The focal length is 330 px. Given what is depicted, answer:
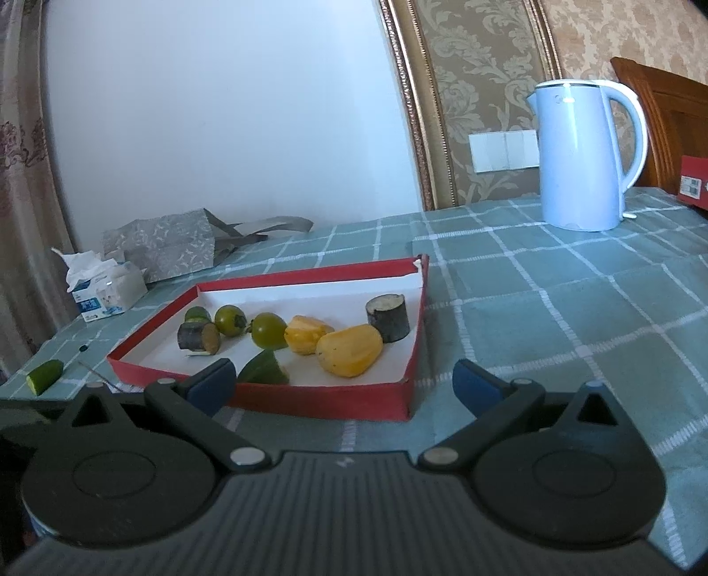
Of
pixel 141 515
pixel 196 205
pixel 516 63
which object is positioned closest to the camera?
pixel 141 515

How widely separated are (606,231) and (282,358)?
476 mm

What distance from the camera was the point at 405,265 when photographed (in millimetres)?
347

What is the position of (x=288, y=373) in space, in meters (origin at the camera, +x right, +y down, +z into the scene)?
(-0.047, 0.076, 0.266)

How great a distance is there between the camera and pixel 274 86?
2.348 feet

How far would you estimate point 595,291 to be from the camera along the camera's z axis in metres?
0.260

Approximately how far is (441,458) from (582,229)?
1.615 feet

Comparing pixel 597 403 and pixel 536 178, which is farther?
pixel 536 178

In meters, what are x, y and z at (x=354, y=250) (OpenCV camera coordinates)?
(0.014, -0.050, 0.517)

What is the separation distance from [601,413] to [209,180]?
942 millimetres

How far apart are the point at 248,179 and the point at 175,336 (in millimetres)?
568

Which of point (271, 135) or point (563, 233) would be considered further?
point (271, 135)

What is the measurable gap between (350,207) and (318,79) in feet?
1.115

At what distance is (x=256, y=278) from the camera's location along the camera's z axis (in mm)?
409

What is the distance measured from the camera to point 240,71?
703 mm

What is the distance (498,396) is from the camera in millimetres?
88

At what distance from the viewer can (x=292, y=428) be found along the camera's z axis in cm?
20.9

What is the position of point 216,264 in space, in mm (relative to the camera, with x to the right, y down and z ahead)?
(-243, -33, 591)

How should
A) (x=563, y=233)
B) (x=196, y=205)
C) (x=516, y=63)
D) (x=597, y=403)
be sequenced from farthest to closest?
(x=196, y=205), (x=516, y=63), (x=563, y=233), (x=597, y=403)

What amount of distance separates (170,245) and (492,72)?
0.783 metres

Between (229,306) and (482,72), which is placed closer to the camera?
(229,306)

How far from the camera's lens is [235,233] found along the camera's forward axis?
26.58 inches

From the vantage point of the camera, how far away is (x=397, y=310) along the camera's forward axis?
262mm
